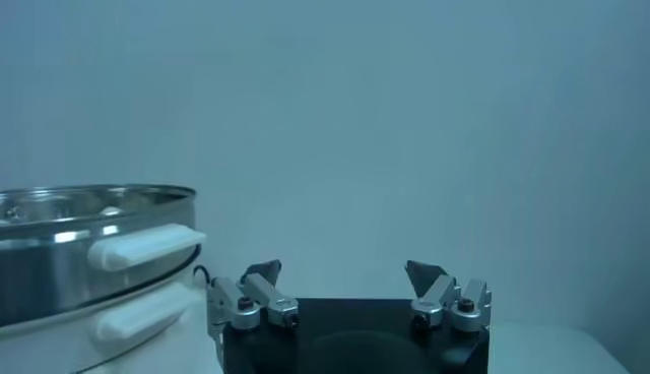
What's the distance to the surface at (560, 213) from the camera position (centimeters)? Close to 48.8cm.
Tell me the distance between the surface at (568, 118) and the surface at (560, 213). Report lengths in centimeters. 13.7cm
Is the surface at (449, 231) at less than 120cm from the camera? True or false? True.
depth from camera for the surface at (525, 123)
Report lengths in centimeters. 48.5cm from the camera.
distance from camera to the surface at (219, 142) (centimeters)? It's about 63.9cm away.
please estimate depth for the surface at (274, 227)
Report lengths in centimeters. Around 60.9cm.
Estimate depth: the surface at (568, 118). Report lengths in centimeters. Roughly 47.0cm from the viewpoint.
